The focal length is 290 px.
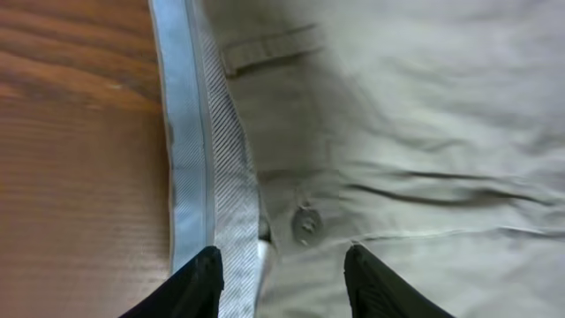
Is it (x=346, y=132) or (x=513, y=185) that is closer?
(x=346, y=132)

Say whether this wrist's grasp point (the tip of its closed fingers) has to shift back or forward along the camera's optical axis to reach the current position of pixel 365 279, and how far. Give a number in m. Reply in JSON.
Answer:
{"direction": "back", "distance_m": 0.020}

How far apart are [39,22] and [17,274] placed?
109 millimetres

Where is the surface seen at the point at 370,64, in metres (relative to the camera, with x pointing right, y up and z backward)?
(0.047, 0.051, -0.156)

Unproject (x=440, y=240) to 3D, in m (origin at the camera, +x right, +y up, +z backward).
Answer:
(0.091, -0.047, -0.165)

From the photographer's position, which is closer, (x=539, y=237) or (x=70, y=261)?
(x=70, y=261)

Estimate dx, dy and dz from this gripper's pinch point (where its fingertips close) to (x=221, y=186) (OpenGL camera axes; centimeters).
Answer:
(-2.8, 2.1, -3.9)

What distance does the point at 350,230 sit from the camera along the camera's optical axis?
15.4 cm

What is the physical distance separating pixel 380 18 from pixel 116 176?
157 millimetres

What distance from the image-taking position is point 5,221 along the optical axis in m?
0.12

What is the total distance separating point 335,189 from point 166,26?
11.3 centimetres

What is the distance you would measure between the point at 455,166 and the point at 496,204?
38mm

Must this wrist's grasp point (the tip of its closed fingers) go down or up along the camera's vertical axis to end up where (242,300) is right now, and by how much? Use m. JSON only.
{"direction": "down", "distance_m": 0.034}

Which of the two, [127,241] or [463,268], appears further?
[463,268]

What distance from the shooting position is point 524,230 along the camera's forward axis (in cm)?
17.9

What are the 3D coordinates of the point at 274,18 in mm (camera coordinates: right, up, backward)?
(-5, 71, -145)

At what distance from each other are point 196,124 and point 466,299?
184mm

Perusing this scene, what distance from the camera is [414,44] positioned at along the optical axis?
16.1 centimetres

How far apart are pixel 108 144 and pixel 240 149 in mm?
60

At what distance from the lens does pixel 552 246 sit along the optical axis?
7.21 inches

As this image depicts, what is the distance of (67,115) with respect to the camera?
0.13 meters

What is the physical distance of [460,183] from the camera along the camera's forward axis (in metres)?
0.17

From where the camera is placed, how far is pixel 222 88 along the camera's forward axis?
13.6cm

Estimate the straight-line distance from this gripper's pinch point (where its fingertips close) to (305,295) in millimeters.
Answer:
66

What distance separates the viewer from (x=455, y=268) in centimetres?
16.8
